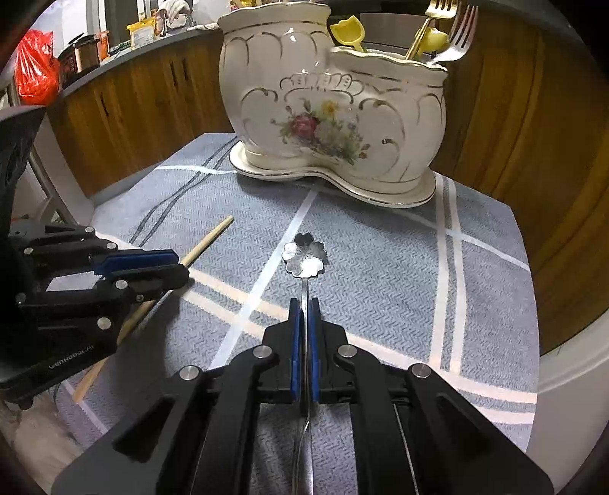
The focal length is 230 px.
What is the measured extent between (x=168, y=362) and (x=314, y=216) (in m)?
0.142

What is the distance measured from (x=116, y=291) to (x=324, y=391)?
106mm

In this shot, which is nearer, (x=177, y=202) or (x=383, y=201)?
(x=383, y=201)

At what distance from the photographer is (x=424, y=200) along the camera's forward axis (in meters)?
0.155

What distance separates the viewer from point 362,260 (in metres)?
0.151

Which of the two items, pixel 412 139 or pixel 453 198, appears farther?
pixel 453 198

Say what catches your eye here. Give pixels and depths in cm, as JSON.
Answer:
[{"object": "grey cloth", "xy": [380, 266], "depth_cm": 14.7}, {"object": "flower-bowled metal spoon", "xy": [305, 255], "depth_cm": 14.1}]

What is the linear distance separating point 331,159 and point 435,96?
89 mm

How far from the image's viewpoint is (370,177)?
5.87 inches

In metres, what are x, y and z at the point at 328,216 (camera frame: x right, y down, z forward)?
(0.020, -0.025, 0.176)

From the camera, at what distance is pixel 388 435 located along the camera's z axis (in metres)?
0.042

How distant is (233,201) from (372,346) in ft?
0.506

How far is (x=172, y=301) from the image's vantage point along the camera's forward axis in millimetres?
133

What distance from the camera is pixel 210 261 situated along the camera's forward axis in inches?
5.99

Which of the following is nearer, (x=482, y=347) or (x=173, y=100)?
(x=482, y=347)

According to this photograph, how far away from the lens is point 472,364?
9.9 centimetres

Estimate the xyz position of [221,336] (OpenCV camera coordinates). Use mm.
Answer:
(-45, 48, 119)

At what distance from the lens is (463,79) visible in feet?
0.692
